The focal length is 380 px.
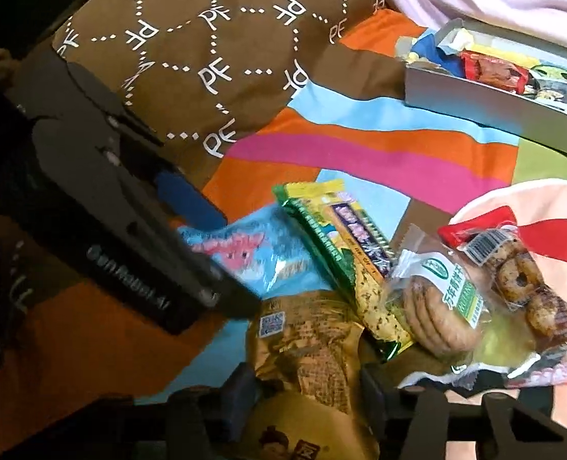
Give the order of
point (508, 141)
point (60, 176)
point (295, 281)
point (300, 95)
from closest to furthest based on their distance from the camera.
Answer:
point (60, 176) → point (295, 281) → point (508, 141) → point (300, 95)

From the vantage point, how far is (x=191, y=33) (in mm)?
297

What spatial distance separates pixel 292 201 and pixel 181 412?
0.427 feet

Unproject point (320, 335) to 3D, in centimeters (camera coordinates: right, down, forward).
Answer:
(1.4, 4.0, 13.9)

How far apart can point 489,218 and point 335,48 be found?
0.239m

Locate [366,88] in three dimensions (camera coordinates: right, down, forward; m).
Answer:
(0.076, -0.136, 0.334)

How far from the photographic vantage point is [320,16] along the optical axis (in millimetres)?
330

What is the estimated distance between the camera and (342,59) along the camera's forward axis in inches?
13.86

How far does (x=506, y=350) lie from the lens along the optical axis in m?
0.168

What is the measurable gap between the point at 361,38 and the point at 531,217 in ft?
0.885

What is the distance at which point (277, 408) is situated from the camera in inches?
4.52

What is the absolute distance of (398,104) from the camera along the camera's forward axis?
30.4cm

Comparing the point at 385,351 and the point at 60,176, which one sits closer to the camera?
the point at 60,176

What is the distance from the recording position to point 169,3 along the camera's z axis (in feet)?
1.035

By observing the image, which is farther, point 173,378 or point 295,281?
point 295,281

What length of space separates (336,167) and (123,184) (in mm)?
154

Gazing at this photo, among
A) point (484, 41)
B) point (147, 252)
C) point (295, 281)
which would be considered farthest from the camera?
point (484, 41)

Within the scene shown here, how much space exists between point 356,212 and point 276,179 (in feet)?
0.230

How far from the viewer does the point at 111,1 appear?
30.2 cm

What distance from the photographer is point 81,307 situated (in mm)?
159

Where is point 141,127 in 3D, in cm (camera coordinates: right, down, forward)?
(-7.9, -5.9, 19.6)

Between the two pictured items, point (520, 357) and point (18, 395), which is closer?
point (18, 395)

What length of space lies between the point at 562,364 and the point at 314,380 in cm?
13.4
